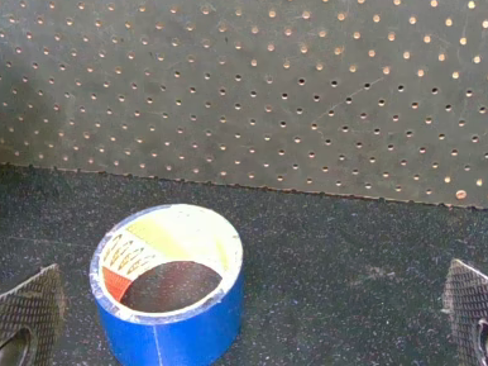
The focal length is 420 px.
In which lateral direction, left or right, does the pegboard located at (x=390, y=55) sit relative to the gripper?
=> right
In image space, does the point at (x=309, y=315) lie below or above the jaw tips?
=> below
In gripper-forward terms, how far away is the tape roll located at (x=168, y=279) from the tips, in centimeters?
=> 13.3
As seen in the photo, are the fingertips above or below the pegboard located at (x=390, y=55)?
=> below
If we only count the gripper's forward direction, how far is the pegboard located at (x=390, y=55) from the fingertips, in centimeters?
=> 23.6
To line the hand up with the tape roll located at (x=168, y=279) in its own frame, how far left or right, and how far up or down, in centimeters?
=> 6.2 to the left; 14.6 down
